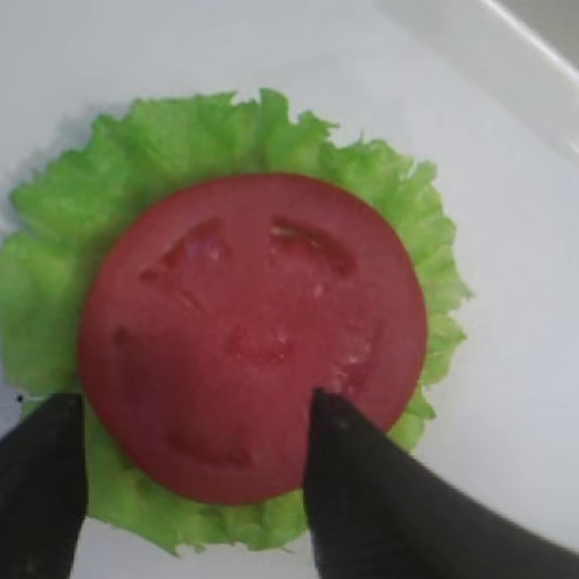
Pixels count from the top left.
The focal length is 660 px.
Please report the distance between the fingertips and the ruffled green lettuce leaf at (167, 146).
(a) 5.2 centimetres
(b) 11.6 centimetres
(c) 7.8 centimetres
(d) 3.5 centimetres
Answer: c
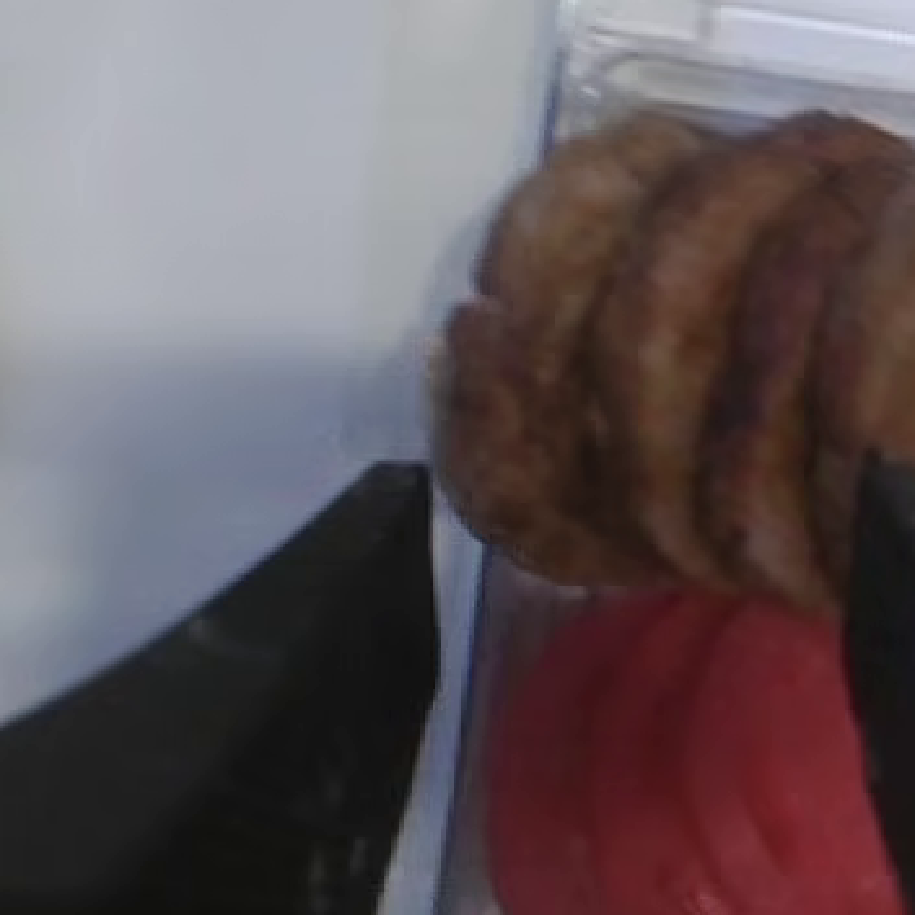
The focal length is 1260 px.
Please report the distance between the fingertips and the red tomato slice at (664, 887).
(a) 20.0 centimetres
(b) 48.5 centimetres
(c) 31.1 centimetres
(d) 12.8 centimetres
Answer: d
